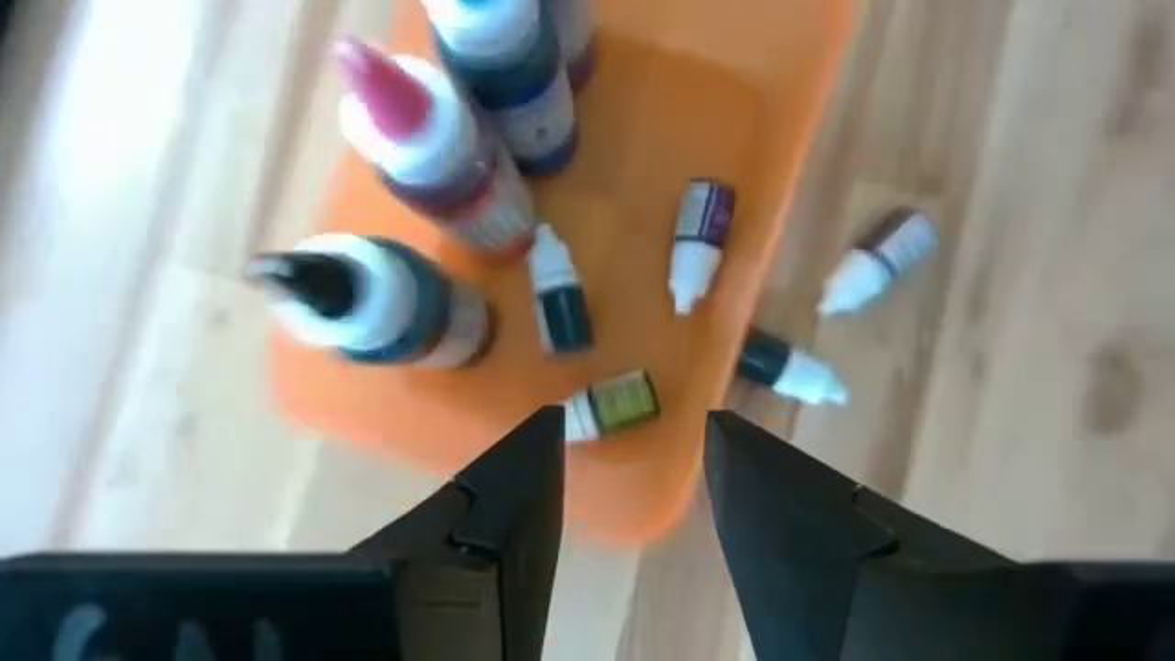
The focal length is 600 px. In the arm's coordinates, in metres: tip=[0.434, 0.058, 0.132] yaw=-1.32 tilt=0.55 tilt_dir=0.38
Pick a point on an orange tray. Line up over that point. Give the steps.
Orange tray: pixel (781, 136)
Spot straight below the gripper: (643, 447)
Error right in the image ≈ 0.056 m
Error up in the image ≈ 0.120 m
Image right, in the arm's axes = (cos(yaw), sin(yaw)) = (cos(-1.32), sin(-1.32)) = (0.248, -0.969)
Image up, in the arm's axes = (-sin(yaw), cos(yaw)) = (0.969, 0.248)
Move = error right × image right + error up × image up = 0.056 × (0.248, -0.969) + 0.120 × (0.969, 0.248) = (0.130, -0.025) m
Target = tip + move = (0.434, 0.058) + (0.130, -0.025) = (0.564, 0.033) m
Length of the move = √(0.130² + (-0.025)²) = 0.132 m
Lined up before moving (within 0.02 m)? 0.132 ≥ 0.02, so no
